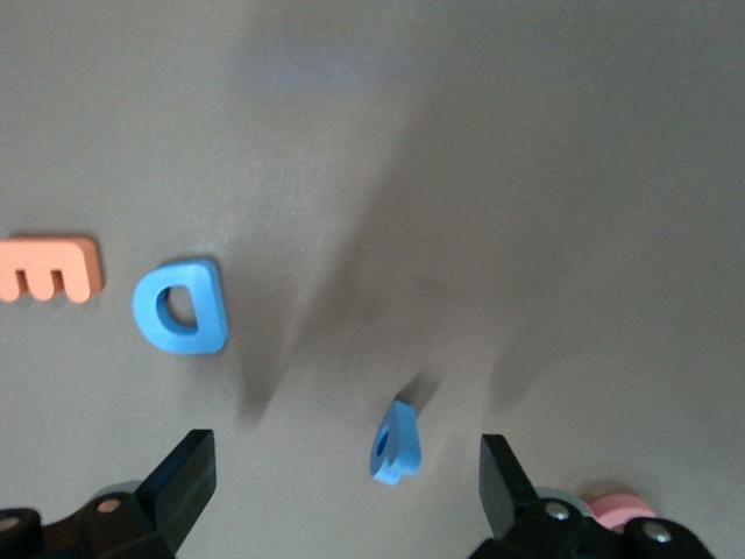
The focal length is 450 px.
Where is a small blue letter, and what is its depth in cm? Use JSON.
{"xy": [171, 337], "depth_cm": 15.4}
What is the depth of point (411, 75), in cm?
13.7
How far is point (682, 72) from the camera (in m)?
0.138
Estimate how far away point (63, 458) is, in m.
0.175
